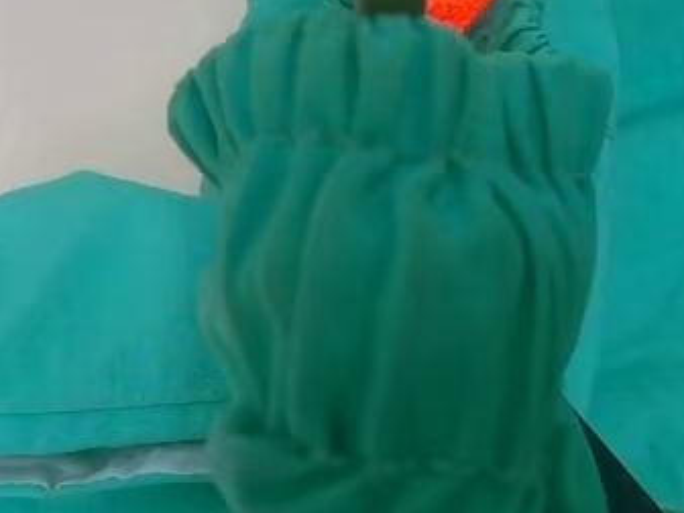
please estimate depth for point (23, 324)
Depth: 12 centimeters.
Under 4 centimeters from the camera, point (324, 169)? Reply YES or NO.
NO
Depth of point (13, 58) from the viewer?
It's about 27 centimeters away.
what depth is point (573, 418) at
It's about 6 centimeters away.
